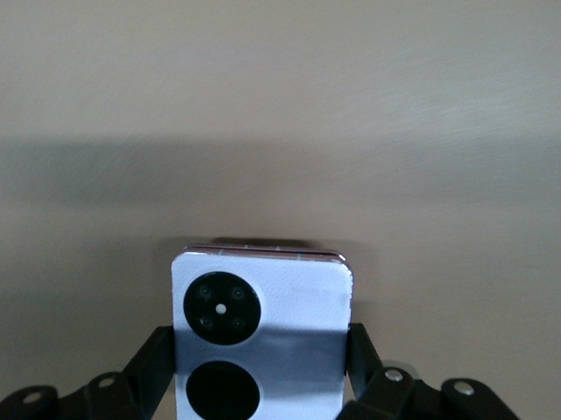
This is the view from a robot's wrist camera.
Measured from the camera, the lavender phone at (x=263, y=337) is 13.7 centimeters away.
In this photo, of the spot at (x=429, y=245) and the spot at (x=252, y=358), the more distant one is the spot at (x=429, y=245).
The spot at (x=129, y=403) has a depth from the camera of 9.2 centimeters.
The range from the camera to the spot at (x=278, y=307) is 13.4 centimeters.
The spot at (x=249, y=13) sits 14.6 centimeters from the camera.
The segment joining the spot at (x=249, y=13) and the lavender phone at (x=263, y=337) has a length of 13.7 centimeters.
